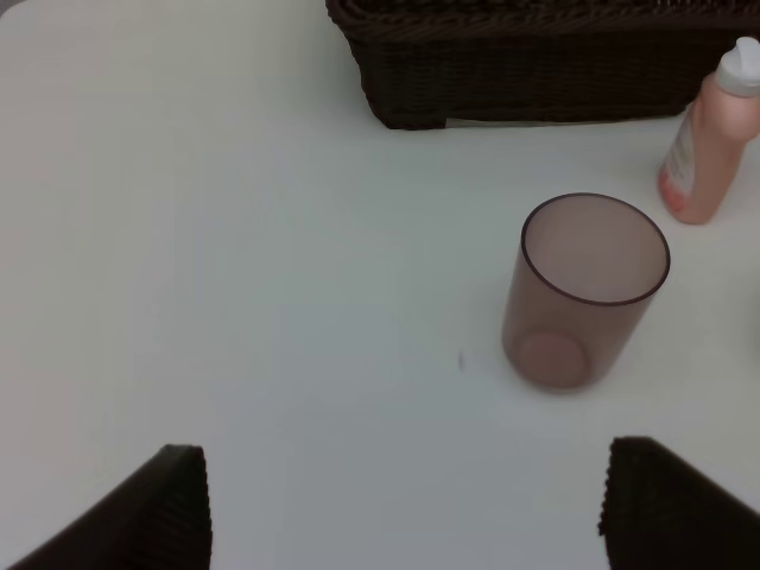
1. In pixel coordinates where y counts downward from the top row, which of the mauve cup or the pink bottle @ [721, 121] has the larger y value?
the mauve cup
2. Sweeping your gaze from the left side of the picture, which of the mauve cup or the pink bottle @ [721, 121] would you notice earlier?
the mauve cup
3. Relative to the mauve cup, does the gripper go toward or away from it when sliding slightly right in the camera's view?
toward
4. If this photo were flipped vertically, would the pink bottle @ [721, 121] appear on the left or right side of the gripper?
right
